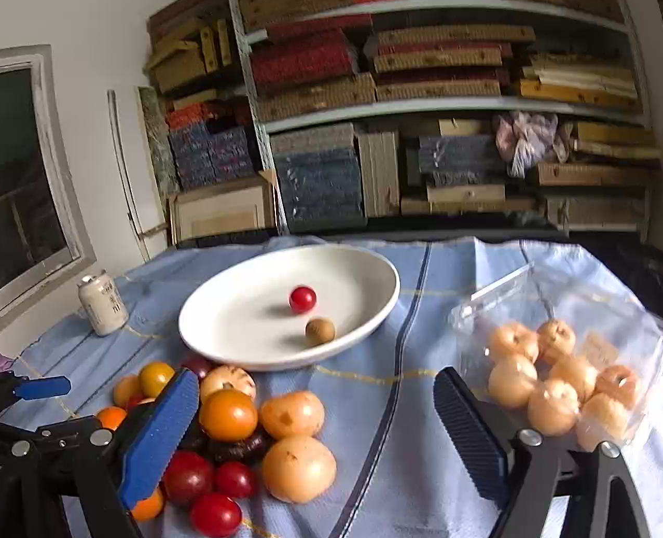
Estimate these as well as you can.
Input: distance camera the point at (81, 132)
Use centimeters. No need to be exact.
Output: 107 centimeters.
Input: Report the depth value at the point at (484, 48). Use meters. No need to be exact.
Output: 0.93 meters.
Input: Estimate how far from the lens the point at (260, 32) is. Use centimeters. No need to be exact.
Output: 115 centimeters.
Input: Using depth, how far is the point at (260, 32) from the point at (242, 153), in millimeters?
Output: 637 millimeters.
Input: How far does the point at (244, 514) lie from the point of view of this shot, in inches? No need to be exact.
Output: 6 inches.
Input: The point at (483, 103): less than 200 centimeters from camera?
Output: Yes.
